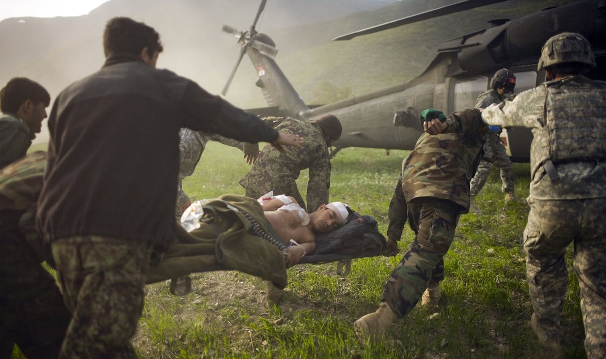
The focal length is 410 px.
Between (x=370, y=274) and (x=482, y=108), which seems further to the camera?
(x=482, y=108)

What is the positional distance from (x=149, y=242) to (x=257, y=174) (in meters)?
2.64

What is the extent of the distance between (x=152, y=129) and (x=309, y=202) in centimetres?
275

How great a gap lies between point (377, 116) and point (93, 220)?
31.4 feet

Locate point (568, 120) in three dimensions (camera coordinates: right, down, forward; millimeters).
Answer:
(1909, -424, 2969)

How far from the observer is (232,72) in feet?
51.1

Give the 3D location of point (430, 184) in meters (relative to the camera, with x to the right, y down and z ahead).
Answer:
(1.04, 0.04, 3.37)

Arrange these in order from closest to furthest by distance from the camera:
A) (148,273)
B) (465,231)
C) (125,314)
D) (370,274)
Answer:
(125,314) < (148,273) < (370,274) < (465,231)

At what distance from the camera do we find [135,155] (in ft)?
6.69

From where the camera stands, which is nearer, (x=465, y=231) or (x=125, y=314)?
(x=125, y=314)

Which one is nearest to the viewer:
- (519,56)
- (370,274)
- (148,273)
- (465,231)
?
(148,273)

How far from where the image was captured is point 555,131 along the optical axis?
298 cm

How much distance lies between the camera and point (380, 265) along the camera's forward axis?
4.65 m

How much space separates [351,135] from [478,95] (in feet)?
12.8

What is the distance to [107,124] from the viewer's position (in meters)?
1.98

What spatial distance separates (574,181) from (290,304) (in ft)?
8.59

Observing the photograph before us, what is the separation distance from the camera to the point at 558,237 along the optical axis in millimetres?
2918

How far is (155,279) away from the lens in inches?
101

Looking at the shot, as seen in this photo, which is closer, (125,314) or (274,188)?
(125,314)

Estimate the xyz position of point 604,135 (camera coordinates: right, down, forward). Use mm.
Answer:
(2124, -313, 2902)

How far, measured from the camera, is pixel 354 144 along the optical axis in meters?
12.0

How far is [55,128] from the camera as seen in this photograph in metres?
2.04

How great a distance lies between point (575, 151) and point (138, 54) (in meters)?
2.94
